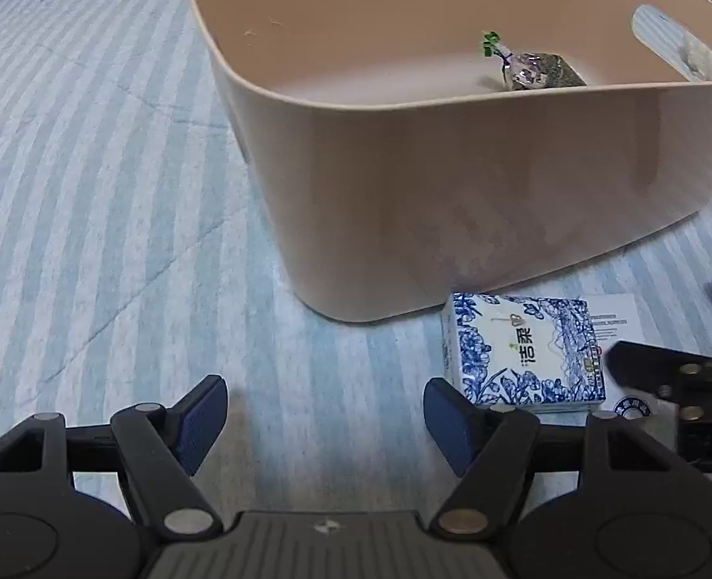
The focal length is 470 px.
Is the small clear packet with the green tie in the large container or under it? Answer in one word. In
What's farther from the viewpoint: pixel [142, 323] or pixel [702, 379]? The farther one is pixel [142, 323].
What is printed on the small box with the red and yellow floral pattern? The small box's floral pattern is blue and white, not red and yellow, and it has dark Chinese characters printed on it.
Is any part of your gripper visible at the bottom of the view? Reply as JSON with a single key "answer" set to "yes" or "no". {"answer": "yes"}
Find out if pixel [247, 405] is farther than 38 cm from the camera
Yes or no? No.
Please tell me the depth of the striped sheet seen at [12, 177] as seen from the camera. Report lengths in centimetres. Its depth is about 22.5 cm.
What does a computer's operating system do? An operating system manages the computer's hardware and lets programs run and share its resources.
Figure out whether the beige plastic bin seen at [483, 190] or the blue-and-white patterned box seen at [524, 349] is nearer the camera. Looks like the beige plastic bin.
